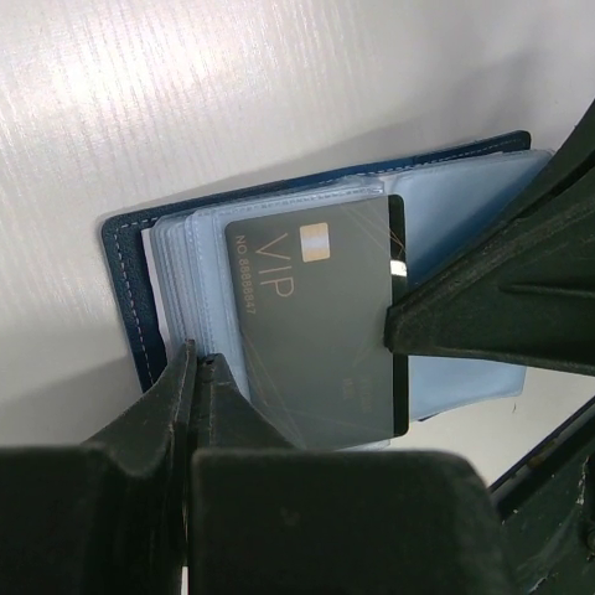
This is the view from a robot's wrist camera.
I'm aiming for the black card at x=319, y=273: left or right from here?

right

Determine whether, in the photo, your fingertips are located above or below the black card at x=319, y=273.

below

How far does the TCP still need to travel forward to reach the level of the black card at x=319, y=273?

0.020 meters

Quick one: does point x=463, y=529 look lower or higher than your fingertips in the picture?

lower

